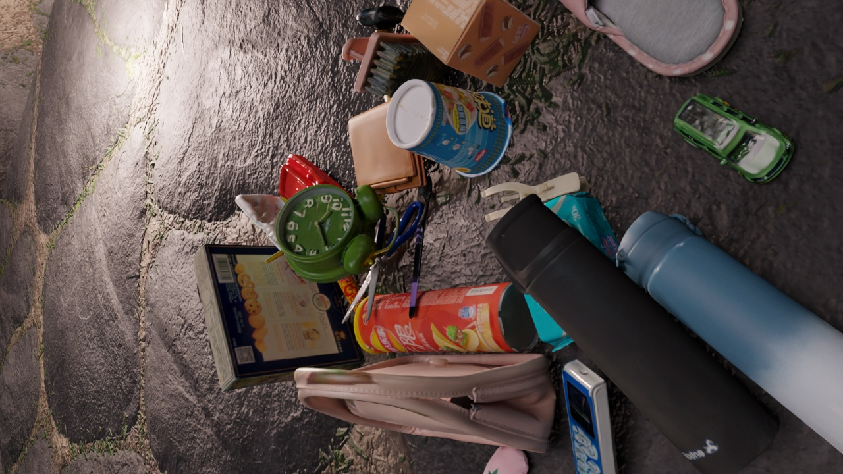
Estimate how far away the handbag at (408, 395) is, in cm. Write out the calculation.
Edge pixels: (296, 387), (555, 404)
True size across the line of sight ≈ 24.0 cm
Apparent size = √((555 − 296)² + (404 − 387)²) = 260 px
Focal length ≈ 600 px
Distance = focal length × true size ÷ apparent size = 600 × 24.0 ÷ 260 = 55.4 cm
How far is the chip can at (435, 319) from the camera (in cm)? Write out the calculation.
Edge pixels: (353, 320), (531, 316)
True size across the line of sight ≈ 19.2 cm
Apparent size = √((531 − 353)² + (320 − 316)²) = 178 px
Distance = focal length × true size ÷ apparent size = 600 × 19.2 ÷ 178 = 64.7 cm
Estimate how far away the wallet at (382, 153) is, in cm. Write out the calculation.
Edge pixels: (381, 103), (399, 192)
True size across the line of sight ≈ 10.9 cm
Apparent size = √((399 − 381)² + (192 − 103)²) = 91 px
Distance = focal length × true size ÷ apparent size = 600 × 10.9 ÷ 91 = 71.9 cm
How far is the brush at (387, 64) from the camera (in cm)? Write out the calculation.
Edge pixels: (345, 59), (439, 60)
True size across the line of sight ≈ 10.5 cm
Apparent size = √((439 − 345)² + (60 − 59)²) = 94 px
Distance = focal length × true size ÷ apparent size = 600 × 10.5 ÷ 94 = 67.0 cm
